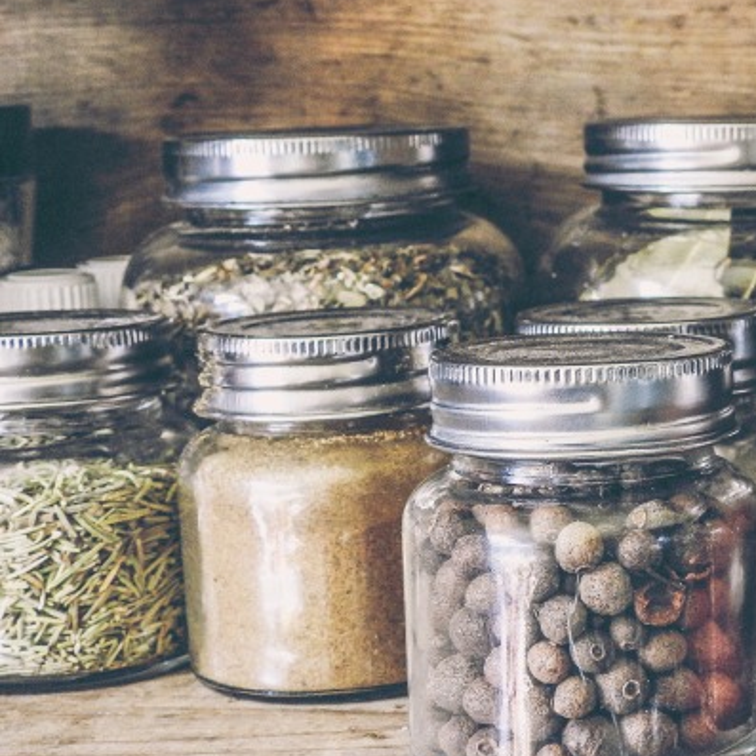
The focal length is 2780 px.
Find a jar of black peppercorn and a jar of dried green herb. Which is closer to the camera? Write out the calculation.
Jar of black peppercorn: at (583, 570), depth ≈ 42.8 cm
Jar of dried green herb: at (320, 231), depth ≈ 52.7 cm
Comparison: 42.8 < 52.7
Closer to the camera: jar of black peppercorn
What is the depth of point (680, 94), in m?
0.59
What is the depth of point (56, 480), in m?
0.49
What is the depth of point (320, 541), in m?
0.48
